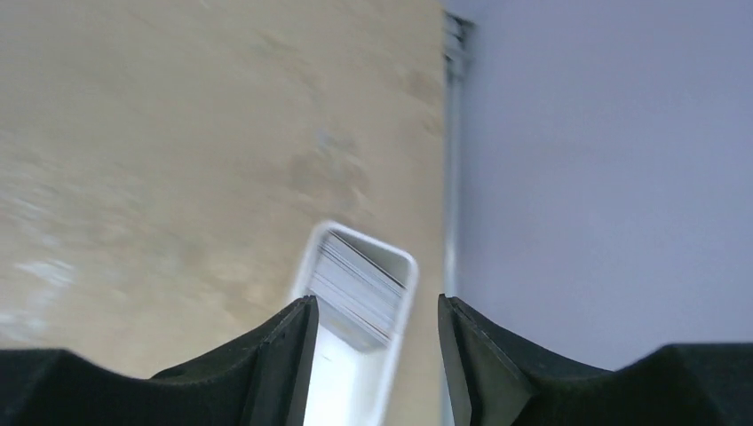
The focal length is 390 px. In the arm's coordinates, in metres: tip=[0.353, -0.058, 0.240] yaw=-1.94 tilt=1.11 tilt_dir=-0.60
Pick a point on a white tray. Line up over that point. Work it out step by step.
White tray: at (352, 373)
Where the gripper would land: (270, 333)
Gap right in the image ≈ 0.077 m
Gap up in the image ≈ -0.035 m
Image right, in the arm's axes = (cos(yaw), sin(yaw)) = (cos(-1.94), sin(-1.94)) = (-0.361, -0.933)
Image up, in the arm's axes = (-sin(yaw), cos(yaw)) = (0.933, -0.361)
Move = gap right * image right + gap up * image up = 0.077 * (-0.361, -0.933) + (-0.035) * (0.933, -0.361) = (-0.060, -0.059) m
New position = tip + move = (0.353, -0.058) + (-0.060, -0.059) = (0.293, -0.117) m
Distance to move = sqrt((-0.060)^2 + (-0.059)^2) = 0.084 m
Already lined up (within 0.02 m)? 0.084 >= 0.02, so no
